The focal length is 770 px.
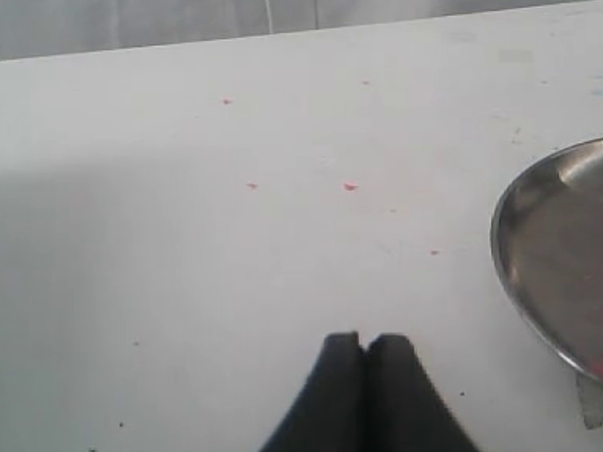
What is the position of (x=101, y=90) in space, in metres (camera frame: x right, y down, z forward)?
(-0.159, -0.109, 0.629)

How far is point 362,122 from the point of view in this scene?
1.804 ft

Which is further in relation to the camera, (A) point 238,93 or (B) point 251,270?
(A) point 238,93

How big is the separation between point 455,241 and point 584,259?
0.068 metres

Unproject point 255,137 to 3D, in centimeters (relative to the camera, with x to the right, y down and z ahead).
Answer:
(-3.2, -6.1, 53.9)

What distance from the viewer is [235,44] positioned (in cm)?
70.1

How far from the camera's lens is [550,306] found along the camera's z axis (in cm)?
37.0

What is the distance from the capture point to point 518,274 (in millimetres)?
392

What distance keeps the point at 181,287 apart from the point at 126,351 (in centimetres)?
5.0

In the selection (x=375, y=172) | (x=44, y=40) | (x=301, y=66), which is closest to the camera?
(x=375, y=172)

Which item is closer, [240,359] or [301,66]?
[240,359]

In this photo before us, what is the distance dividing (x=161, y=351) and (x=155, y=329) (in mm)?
16

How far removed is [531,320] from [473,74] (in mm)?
310

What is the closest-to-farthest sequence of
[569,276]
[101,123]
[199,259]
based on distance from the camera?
[569,276]
[199,259]
[101,123]

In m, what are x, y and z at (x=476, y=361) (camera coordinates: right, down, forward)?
(0.077, 0.060, 0.343)

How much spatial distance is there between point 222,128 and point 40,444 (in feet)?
0.936

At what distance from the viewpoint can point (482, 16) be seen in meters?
0.717

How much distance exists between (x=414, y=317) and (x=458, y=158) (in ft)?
0.529

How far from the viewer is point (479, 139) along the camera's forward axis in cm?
51.6

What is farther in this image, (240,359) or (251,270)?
(251,270)

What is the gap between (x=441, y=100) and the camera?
574 mm

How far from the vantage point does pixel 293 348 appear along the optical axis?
1.174 feet

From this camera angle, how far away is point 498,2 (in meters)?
0.775
